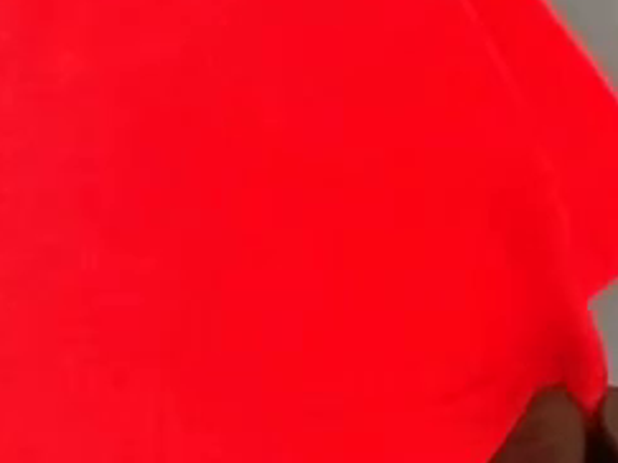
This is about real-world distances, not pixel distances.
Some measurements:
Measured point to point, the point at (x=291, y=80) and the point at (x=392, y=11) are 0.8 in apart.
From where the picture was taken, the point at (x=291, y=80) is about 6.0 in away.
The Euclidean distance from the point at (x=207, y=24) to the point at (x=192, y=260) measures 1.7 in.
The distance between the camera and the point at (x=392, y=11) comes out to 5.8 in.
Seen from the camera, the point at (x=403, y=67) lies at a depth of 5.8 in.
